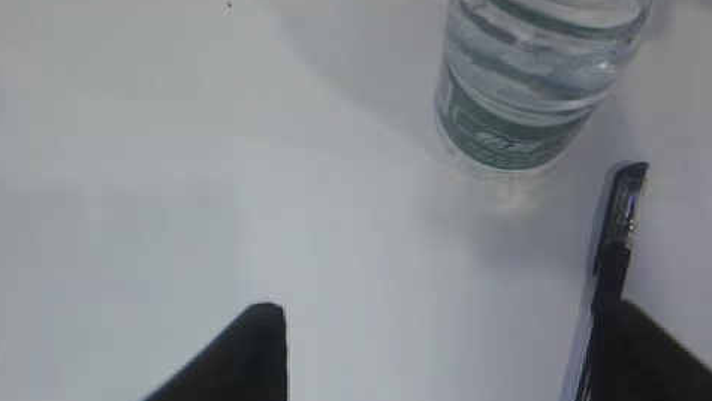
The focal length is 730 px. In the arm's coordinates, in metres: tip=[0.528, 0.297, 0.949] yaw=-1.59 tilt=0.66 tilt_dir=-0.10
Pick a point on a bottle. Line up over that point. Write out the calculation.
Bottle: pixel (552, 21)
Spot straight below the gripper: (401, 369)
Error right in the picture ≈ 0.032 m
Error up in the picture ≈ 0.086 m
Picture right, in the arm's axes = (cos(yaw), sin(yaw)) = (cos(-1.59), sin(-1.59)) = (-0.019, -1.000)
Picture up, in the arm's axes = (-sin(yaw), cos(yaw)) = (1.000, -0.019)
Move = error right * picture right + error up * picture up = 0.032 * (-0.019, -1.000) + 0.086 * (1.000, -0.019) = (0.085, -0.034) m
Goal = tip + move = (0.528, 0.297) + (0.085, -0.034) = (0.613, 0.263) m
Length of the move = sqrt(0.085^2 + (-0.034)^2) = 0.092 m
Lined up before the move (within 0.02 m)? 0.092 >= 0.02, so no
